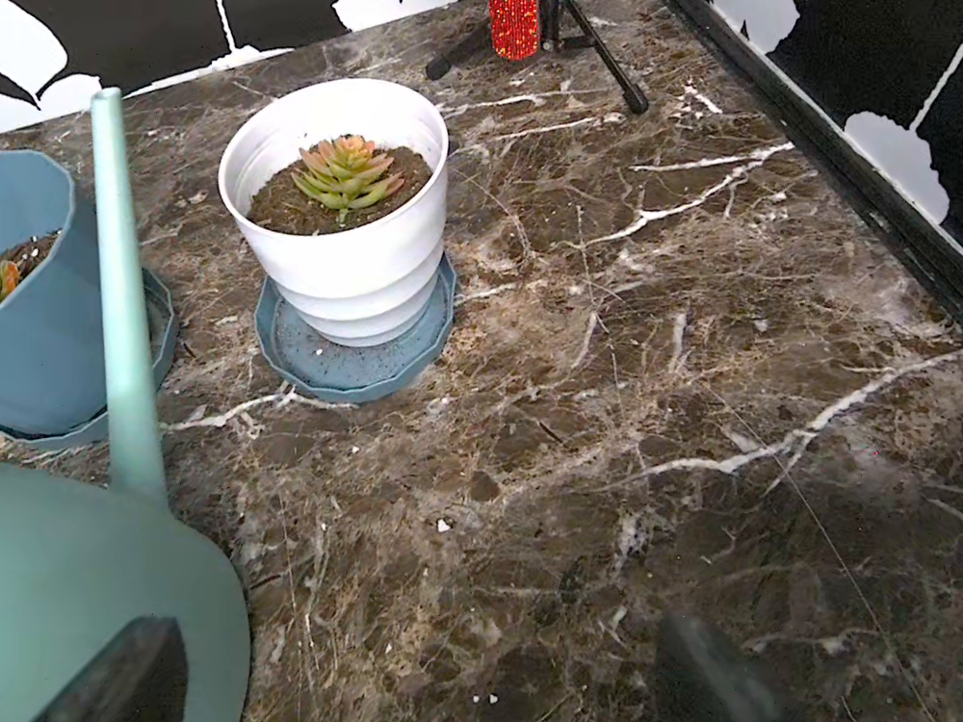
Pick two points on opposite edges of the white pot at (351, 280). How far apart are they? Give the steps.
True span ≈ 12.9 cm
Edges: (226, 207), (444, 216)
Span in the image = √((444 − 226)² + (216 − 207)²) = 218 px
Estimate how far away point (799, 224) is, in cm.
43.5
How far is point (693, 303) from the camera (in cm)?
41.1
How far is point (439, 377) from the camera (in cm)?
40.7
